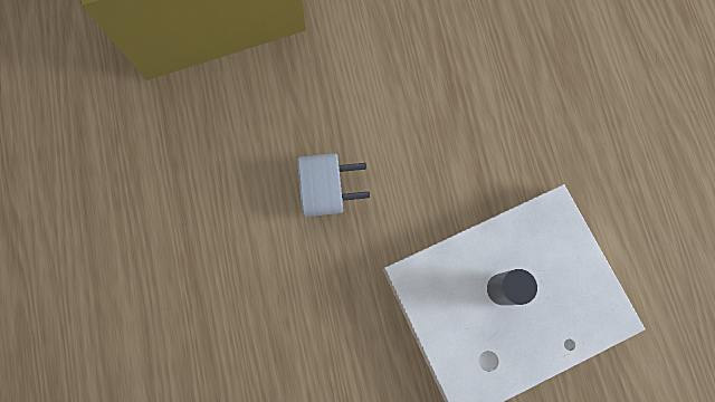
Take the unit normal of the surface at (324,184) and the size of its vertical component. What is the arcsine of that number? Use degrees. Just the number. 90
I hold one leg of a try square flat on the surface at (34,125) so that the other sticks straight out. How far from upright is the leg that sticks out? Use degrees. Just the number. 0
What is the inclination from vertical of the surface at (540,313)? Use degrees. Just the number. 90
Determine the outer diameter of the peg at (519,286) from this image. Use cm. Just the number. 2
